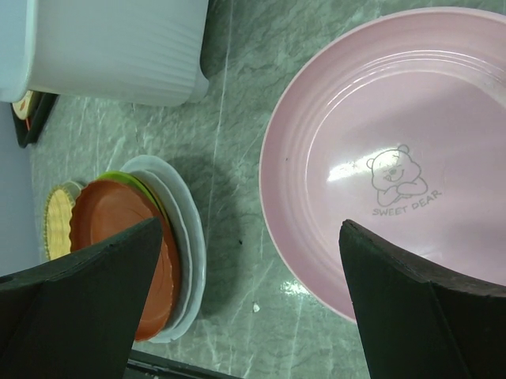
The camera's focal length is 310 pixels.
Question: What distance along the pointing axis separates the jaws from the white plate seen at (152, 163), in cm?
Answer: The white plate seen at (152, 163): 15.3 cm.

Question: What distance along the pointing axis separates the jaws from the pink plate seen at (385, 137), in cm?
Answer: The pink plate seen at (385, 137): 8.7 cm.

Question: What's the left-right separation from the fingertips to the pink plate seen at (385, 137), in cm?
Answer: That's 9.4 cm to the right.

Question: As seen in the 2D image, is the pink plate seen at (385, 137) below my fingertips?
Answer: No.

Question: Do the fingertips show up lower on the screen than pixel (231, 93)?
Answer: Yes.

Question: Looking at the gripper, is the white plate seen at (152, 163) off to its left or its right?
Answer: Left.

